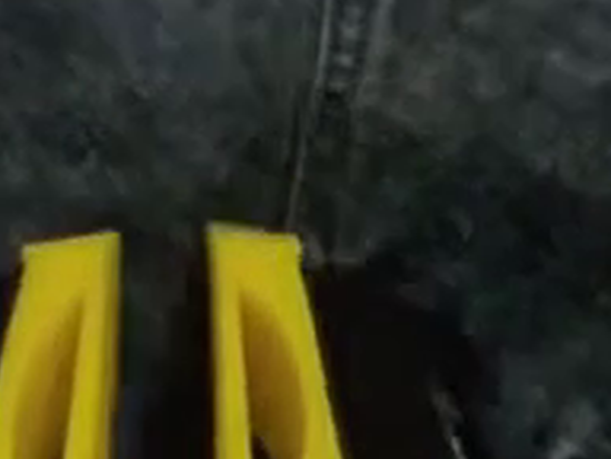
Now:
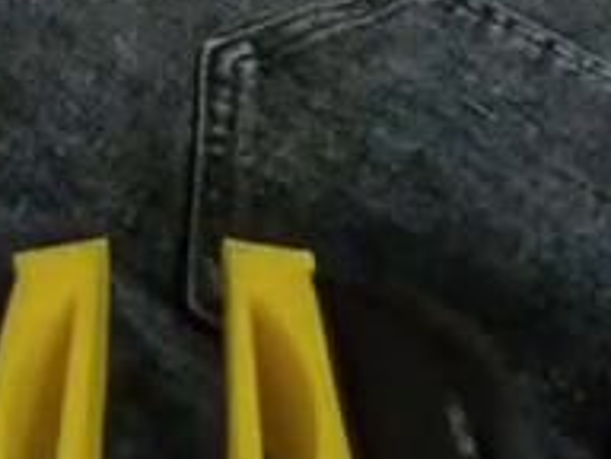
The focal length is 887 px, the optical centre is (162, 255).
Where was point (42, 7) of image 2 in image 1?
out of view
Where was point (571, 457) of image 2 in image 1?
out of view
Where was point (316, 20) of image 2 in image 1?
out of view
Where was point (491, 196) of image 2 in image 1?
out of view
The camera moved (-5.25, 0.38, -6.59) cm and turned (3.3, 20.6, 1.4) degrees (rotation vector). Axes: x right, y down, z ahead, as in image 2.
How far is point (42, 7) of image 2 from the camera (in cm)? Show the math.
Same point in image 1: out of view, so can't triangulate
Depth ≈ 29.3 cm
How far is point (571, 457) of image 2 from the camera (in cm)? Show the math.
Same point in image 1: out of view, so can't triangulate
Depth ≈ 24.8 cm
